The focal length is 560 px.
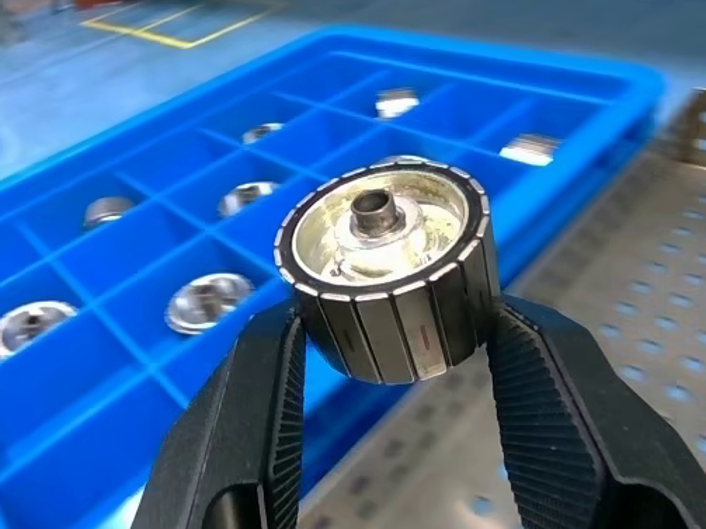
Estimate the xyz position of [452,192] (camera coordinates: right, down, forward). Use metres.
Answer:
(0.017, -0.012, 0.095)

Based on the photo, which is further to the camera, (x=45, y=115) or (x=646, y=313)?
(x=45, y=115)

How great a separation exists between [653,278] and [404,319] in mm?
224

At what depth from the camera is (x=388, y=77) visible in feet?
1.10

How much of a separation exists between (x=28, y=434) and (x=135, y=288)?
7.0 cm

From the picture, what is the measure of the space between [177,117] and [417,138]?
141 millimetres

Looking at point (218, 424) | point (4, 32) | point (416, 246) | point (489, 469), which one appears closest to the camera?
point (218, 424)

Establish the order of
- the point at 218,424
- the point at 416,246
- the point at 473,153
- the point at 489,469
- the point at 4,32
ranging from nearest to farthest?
the point at 218,424, the point at 416,246, the point at 489,469, the point at 473,153, the point at 4,32

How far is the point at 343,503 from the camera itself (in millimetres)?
174

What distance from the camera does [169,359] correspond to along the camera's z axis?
0.616 feet

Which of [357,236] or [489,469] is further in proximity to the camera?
[489,469]

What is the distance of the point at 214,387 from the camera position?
2.82 inches

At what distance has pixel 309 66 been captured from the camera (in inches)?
14.32

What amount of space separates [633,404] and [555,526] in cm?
1.8

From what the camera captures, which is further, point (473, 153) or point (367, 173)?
point (473, 153)

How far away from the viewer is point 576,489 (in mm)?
64

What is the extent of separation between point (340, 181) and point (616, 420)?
0.06 m

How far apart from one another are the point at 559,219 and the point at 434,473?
0.11m

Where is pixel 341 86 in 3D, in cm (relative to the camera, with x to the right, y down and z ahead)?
(-0.8, -12.0, 37.0)

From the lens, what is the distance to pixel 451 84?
0.30 meters

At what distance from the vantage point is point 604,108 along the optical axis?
0.25 metres

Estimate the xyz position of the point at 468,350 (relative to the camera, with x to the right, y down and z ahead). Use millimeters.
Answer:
(19, 14, 92)

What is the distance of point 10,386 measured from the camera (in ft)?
0.67
